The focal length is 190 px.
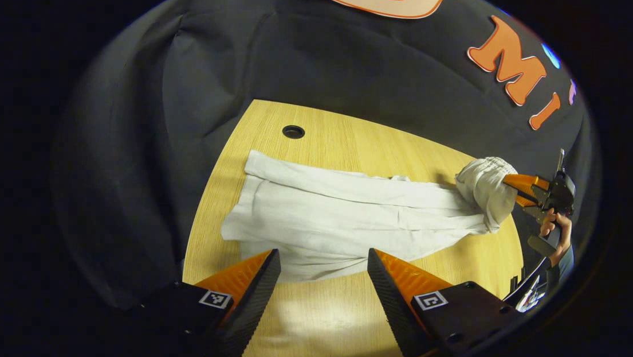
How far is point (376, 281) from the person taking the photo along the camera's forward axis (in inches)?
4.28

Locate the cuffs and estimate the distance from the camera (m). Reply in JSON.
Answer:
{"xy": [250, 197], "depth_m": 0.293}

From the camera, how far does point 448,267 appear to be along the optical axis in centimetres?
26.9

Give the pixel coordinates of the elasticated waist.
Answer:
[486, 183]

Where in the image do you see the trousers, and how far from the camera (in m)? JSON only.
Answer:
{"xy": [337, 214], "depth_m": 0.315}

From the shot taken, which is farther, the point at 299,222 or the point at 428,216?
the point at 428,216

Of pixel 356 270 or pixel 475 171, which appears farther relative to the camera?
pixel 475 171

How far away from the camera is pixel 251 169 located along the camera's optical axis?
32.3 centimetres

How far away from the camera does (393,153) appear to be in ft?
1.654

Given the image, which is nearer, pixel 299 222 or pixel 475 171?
pixel 299 222

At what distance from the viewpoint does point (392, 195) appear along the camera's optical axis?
378 mm

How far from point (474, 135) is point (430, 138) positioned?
0.688 feet

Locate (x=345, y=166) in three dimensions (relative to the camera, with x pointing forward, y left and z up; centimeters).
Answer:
(41.5, -6.7, 3.2)

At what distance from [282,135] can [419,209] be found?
1.260 feet

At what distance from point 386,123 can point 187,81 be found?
0.612 metres

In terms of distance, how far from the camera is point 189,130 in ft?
1.200

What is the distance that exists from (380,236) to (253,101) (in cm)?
55.1

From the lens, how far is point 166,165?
41.5 cm

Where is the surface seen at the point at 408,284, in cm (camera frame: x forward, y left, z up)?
(8.0, -5.2, -7.0)

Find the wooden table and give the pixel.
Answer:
[331,323]

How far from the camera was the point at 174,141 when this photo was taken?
14.27 inches
